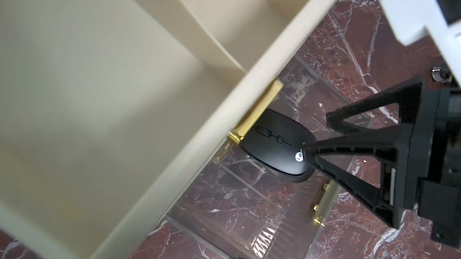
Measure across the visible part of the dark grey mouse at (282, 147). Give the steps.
True span ~ 5.6 cm
Edges: (270, 167), (299, 123)
Apparent span = sqrt((299 - 270)**2 + (167 - 123)**2) = 53 px
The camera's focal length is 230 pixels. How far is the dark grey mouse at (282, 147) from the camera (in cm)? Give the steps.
Depth = focal length * true span / apparent span = 230 * 5.6 / 53 = 24.3 cm
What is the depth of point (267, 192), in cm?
34.8
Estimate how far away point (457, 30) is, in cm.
11.0
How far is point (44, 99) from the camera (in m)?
0.10
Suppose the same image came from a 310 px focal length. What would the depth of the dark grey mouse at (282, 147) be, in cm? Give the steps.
Depth = focal length * true span / apparent span = 310 * 5.6 / 53 = 32.8 cm
